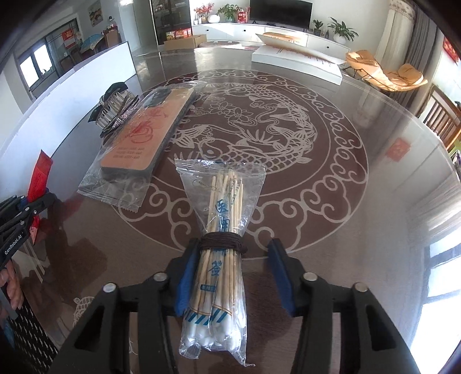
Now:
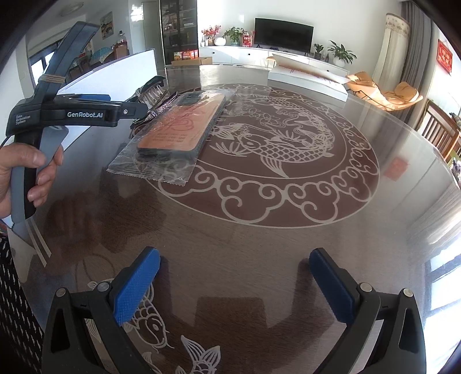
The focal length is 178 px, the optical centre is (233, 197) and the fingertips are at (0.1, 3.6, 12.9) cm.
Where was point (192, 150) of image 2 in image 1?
[147, 168]
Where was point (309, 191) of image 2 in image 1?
[268, 213]
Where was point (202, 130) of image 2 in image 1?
[160, 141]
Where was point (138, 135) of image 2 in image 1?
[104, 148]
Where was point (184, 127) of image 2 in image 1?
[144, 138]
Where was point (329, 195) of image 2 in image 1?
[294, 217]
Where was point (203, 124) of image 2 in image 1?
[163, 132]
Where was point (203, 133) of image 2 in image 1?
[161, 144]
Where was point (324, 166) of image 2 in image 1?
[295, 177]
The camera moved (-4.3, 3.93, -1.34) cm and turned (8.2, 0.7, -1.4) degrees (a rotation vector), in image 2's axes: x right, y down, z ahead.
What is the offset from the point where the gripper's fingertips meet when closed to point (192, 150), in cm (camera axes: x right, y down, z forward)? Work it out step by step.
Same point in image 1: (147, 168)
Lens distortion: too large to triangulate
Estimated depth ≈ 16.6 cm
Right of the camera ≈ -3.9 cm
Down from the camera ≈ -4.7 cm
Offset = (right, down, depth) - fingertips = (-3.9, -4.7, 16.6) - (0.1, 3.6, 12.9) = (-4.0, -8.3, 3.7) cm
Between the fingers? no
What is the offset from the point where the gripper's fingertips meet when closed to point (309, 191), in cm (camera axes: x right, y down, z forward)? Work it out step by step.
Same point in image 1: (268, 213)
Lens distortion: small
Without the rotation = (268, 213) rotated by (-8.2, -0.7, 1.4) degrees = (266, 240)
Shift in y = 240 - 191 = 49 px
Pixels from centre = 240 - 197 = 43 px
Depth = (focal length × move down - pixels from centre × move ahead) / shift = (178 × 3.93 - 43 × (-1.34)) / 49 = (699.54 - (-57.62)) / 49 = 757.16 / 49 = 15.5 cm
Right of the camera ≈ 7.0 cm
Down from the camera ≈ -0.6 cm
Offset = (right, down, depth) - fingertips = (7.0, -0.6, 15.5) - (0.1, 3.6, 12.9) = (6.9, -4.2, 2.6) cm
Between the fingers? no
